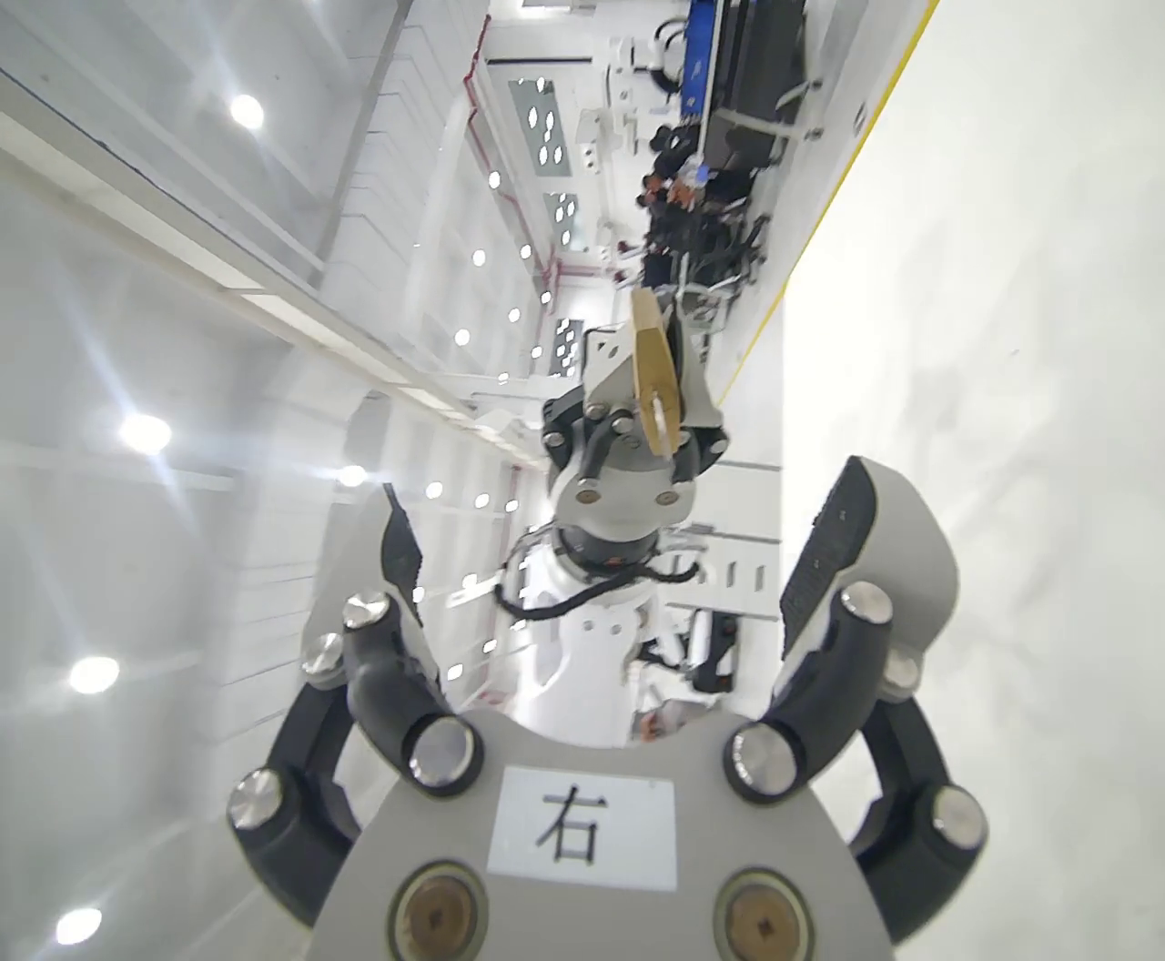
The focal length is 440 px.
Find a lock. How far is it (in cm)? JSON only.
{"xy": [653, 369], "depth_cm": 14.4}
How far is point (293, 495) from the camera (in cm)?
340.5
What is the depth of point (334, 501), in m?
3.792
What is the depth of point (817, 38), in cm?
253.1
